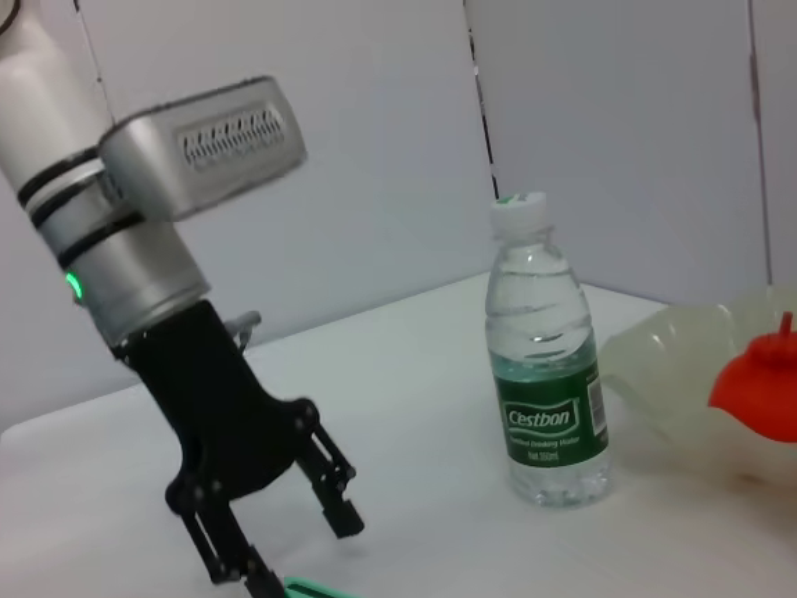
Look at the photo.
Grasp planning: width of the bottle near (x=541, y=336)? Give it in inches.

2.3 inches

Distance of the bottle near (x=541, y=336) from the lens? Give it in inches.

17.9 inches

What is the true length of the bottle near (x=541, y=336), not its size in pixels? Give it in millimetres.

179 millimetres

